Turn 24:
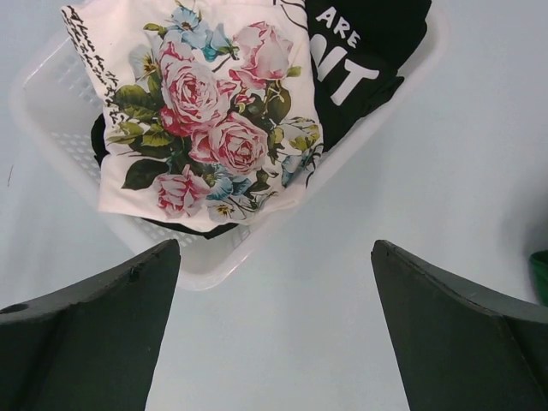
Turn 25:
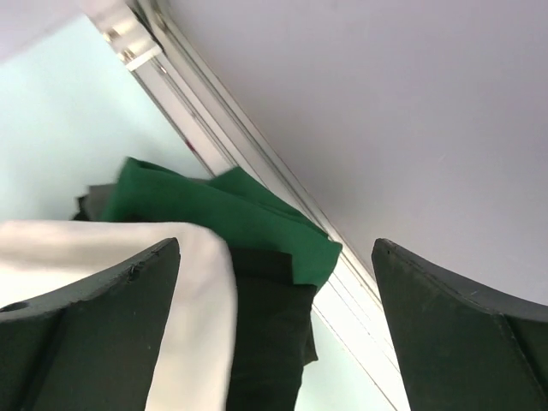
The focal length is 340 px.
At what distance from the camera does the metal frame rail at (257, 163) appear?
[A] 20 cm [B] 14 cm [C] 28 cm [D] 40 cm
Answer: D
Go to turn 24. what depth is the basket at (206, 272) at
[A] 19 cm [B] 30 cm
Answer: B
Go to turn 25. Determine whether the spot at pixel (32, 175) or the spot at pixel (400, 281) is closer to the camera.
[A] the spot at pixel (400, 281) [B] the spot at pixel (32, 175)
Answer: A
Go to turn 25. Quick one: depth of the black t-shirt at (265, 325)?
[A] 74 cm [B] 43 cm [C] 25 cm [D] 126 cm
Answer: C
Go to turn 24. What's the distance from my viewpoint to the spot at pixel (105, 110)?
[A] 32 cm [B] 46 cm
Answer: A
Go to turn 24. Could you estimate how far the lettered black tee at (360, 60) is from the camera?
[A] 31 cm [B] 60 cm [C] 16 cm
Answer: A
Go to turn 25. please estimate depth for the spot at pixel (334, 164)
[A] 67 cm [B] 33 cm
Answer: B
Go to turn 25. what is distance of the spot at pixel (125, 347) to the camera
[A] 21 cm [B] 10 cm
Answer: B
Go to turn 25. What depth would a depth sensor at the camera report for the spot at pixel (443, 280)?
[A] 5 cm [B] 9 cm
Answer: B
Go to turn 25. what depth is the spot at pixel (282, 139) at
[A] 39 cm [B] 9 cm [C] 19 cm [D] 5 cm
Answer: A
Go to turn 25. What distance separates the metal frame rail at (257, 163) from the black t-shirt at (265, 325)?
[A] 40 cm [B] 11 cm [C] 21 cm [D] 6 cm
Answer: C
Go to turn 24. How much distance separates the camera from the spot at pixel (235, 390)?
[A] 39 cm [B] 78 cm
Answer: A
